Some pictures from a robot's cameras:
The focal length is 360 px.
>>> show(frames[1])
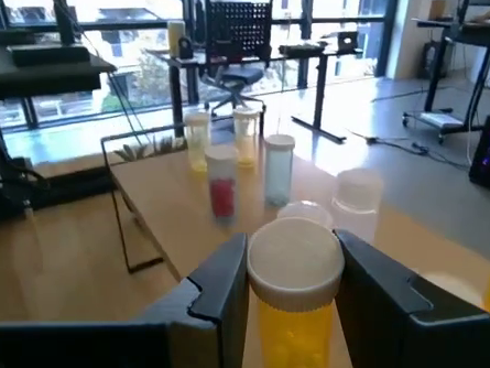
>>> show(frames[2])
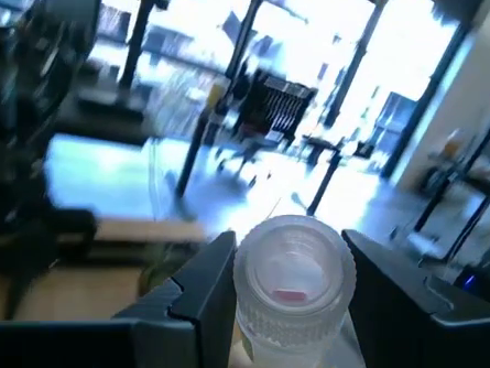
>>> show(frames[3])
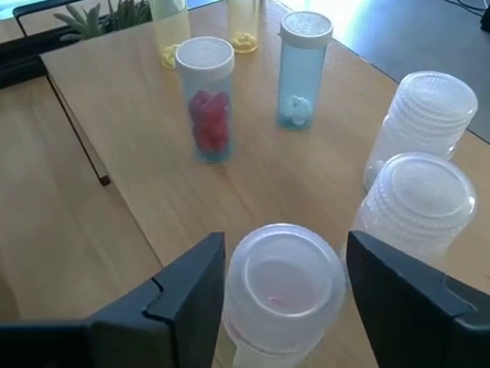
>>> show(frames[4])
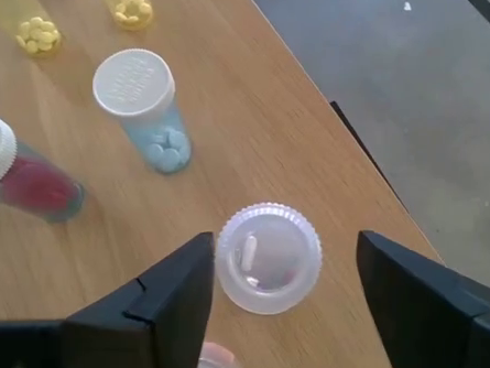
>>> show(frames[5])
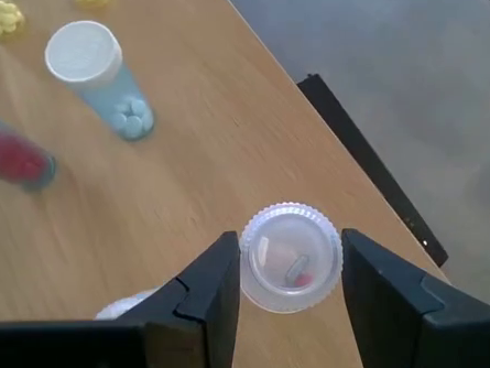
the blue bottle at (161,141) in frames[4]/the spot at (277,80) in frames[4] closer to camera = blue bottle at (161,141) in frames[4]
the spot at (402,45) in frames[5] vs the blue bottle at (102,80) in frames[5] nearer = blue bottle at (102,80) in frames[5]
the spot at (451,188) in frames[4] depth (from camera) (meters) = 1.16
